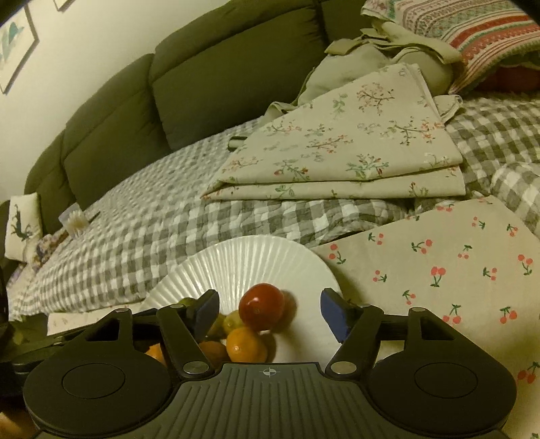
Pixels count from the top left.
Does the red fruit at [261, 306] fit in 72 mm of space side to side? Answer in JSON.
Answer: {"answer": true}
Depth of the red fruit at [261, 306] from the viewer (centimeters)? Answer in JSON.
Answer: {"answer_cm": 17.7}
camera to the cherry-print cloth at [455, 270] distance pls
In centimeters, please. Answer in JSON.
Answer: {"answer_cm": 15.2}
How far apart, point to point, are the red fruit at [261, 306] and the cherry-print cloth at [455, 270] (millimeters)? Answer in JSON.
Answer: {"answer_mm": 150}
